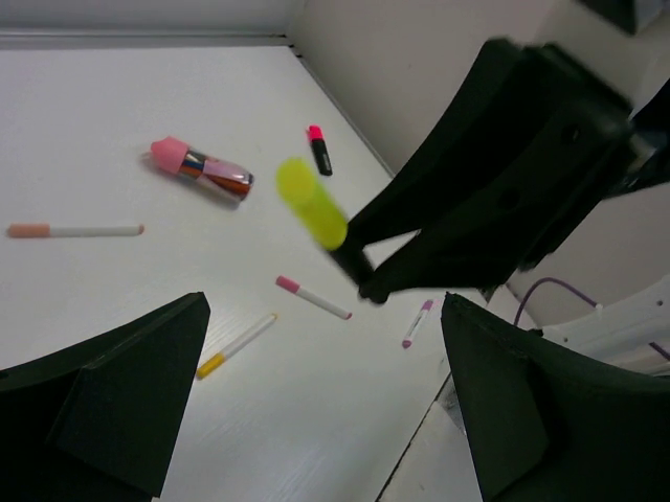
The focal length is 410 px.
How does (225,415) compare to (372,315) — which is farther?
(372,315)

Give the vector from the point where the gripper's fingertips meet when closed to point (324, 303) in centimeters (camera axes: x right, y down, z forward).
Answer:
(-1.4, 5.5, 43.2)

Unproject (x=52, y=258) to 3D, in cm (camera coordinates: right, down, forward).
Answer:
(-28.5, 0.7, 40.5)

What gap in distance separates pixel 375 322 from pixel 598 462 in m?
0.572

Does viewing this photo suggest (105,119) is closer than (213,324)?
No

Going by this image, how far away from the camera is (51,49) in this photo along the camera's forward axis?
523 mm

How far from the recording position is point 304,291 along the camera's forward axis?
1.869ft

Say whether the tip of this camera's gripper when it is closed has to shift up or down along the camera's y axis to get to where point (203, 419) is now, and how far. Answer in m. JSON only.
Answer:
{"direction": "down", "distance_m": 0.153}

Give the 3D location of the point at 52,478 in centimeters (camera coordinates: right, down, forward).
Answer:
(-5.1, 4.0, 7.2)

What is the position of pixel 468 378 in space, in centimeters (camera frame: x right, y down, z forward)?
(3.7, 3.7, 11.8)

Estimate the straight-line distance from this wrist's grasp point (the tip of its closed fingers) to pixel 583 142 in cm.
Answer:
11.4

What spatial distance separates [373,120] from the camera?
3.083ft

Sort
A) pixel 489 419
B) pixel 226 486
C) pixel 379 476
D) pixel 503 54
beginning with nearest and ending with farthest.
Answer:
pixel 489 419 → pixel 503 54 → pixel 226 486 → pixel 379 476

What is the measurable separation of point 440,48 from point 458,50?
0.119 ft

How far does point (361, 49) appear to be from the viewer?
0.886 meters

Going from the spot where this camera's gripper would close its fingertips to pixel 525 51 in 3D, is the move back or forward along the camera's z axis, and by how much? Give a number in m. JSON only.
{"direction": "forward", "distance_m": 0.023}

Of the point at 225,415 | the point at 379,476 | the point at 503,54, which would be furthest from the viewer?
the point at 379,476

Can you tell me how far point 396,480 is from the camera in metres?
0.511

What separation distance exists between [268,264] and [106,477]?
0.478 meters

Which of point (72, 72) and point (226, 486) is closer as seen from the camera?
point (226, 486)

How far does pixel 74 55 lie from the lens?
53.9 cm

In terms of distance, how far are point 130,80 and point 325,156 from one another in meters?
0.323

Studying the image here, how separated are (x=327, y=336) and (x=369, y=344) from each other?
7.3 centimetres

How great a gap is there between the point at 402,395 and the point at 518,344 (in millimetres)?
533

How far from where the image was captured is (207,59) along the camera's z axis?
697 mm

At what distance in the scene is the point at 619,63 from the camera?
6.20 inches

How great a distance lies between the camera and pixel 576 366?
0.257 feet
